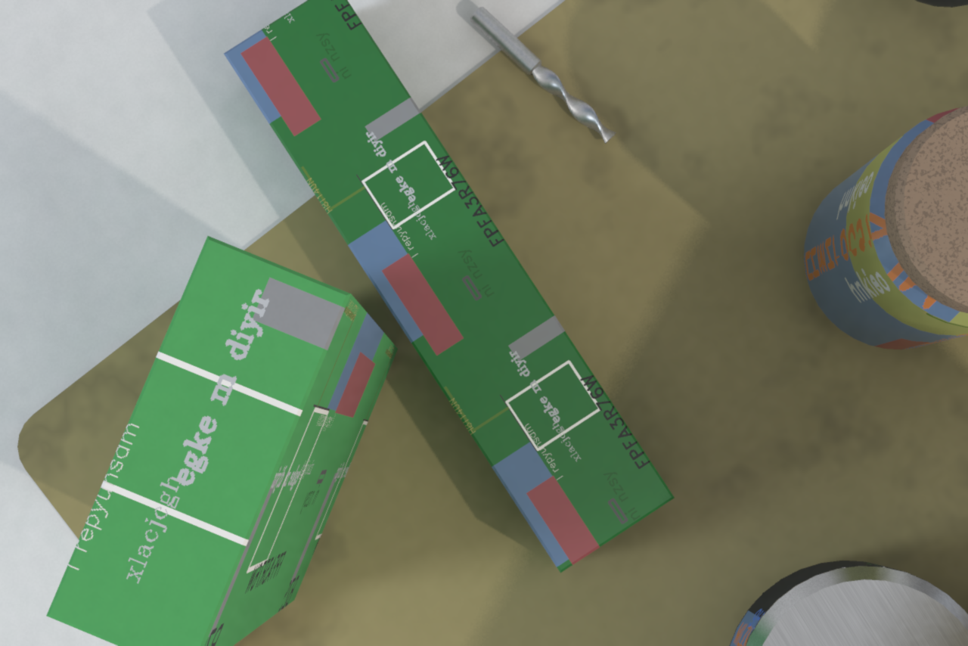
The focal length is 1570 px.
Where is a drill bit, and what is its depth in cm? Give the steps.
Location: (537, 69)
Edges: (475, 12), (610, 138)
Size in pixels = √((610 − 475)² + (138 − 12)²) = 185 px
Physical size ≈ 6.4 cm
Distance = focal length × physical size ÷ size in pixels = 1570 × 6.4 ÷ 185 = 54.3 cm
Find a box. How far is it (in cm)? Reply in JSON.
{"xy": [227, 458], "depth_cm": 35.3}
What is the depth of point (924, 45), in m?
0.550
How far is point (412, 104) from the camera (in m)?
0.512
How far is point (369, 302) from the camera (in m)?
0.543
